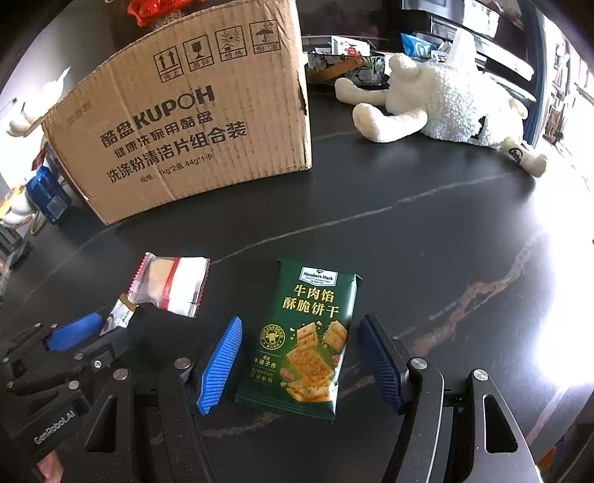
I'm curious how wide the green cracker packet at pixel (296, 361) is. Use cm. 4.5 centimetres
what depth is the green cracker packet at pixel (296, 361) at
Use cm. 10.7 centimetres
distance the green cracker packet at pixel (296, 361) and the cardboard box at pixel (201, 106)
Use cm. 17.0 centimetres
